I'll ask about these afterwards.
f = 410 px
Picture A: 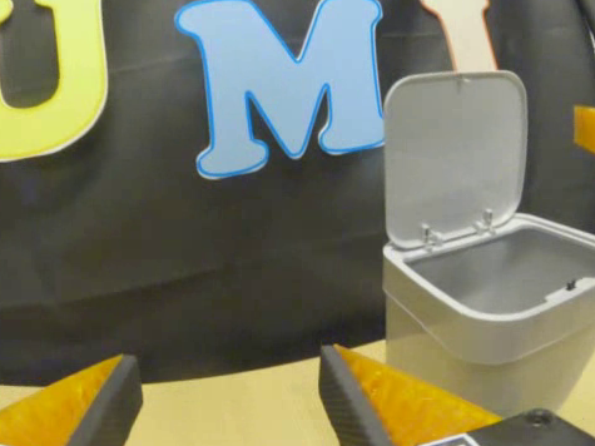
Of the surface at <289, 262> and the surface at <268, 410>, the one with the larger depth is the surface at <289, 262>.
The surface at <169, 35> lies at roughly 56.7 centimeters from the camera.
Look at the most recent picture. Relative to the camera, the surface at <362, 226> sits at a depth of 75.8 centimeters.
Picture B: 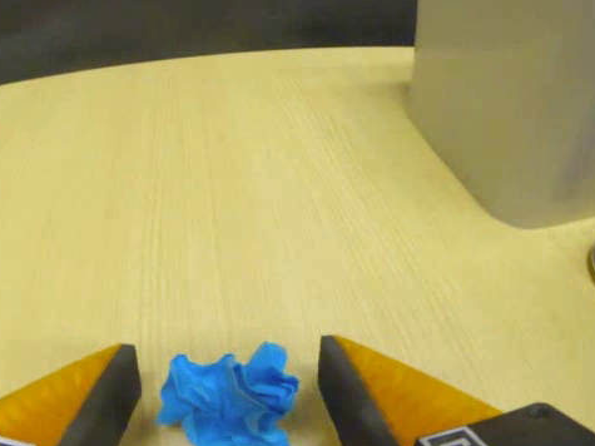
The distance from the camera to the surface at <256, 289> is 20.7 centimeters.
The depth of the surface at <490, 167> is 25.2 centimeters.
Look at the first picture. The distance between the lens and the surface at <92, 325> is 62.8 centimeters.
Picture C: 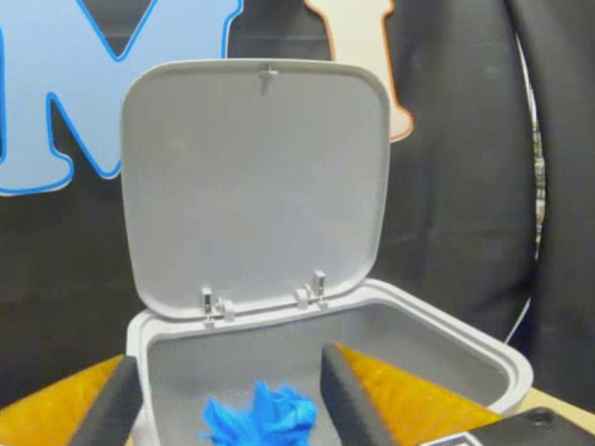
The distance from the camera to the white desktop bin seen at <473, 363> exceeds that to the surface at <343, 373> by 11.1 centimeters.
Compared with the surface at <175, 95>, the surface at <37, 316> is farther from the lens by 22.6 centimeters.
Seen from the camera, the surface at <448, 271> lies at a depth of 75.2 centimeters.
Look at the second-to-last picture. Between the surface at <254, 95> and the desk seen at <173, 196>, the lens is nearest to the desk seen at <173, 196>.
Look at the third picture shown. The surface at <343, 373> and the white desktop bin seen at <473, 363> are 16.3 centimeters apart.
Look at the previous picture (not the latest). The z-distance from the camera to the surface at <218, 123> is 32.9 centimeters.
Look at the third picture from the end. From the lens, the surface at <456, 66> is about 73.1 centimeters away.
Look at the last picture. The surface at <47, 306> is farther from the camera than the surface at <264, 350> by 14.1 centimeters.
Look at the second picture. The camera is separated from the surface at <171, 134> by 31.3 centimeters.
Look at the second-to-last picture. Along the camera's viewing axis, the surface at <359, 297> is 20.8 centimeters out.
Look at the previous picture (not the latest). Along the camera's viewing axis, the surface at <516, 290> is 21.2 centimeters out.
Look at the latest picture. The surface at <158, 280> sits 28.5 centimeters from the camera.
